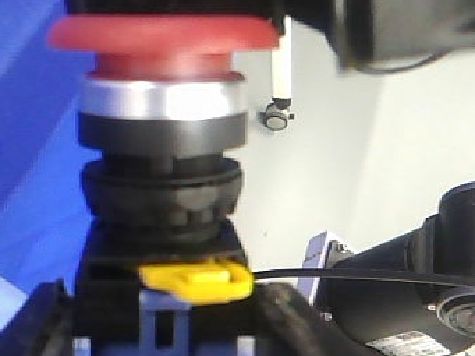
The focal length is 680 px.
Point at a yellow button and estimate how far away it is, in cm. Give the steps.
Pixel: (222, 281)
Endpoints: (146, 286), (252, 279)
Apparent span = sqrt((252 - 146)^2 + (286 - 279)^2) = 106 px
True span: about 1.8 cm
Depth = focal length * true span / apparent span = 680 * 1.8 / 106 = 11.5 cm
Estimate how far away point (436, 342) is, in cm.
50.5
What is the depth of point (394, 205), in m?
1.874
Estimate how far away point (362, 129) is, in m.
1.924
